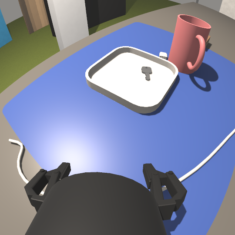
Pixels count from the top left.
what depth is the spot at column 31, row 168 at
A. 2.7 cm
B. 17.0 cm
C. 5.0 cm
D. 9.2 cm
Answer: B
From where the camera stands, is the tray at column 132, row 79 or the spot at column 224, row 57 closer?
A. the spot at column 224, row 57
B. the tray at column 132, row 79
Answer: B
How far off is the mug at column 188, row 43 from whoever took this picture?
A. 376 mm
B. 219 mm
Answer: B
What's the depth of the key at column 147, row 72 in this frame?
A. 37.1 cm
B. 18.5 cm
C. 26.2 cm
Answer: C
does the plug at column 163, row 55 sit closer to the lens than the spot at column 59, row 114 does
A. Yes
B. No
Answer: B
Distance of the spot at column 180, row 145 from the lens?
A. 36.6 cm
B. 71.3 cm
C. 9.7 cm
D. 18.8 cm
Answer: D
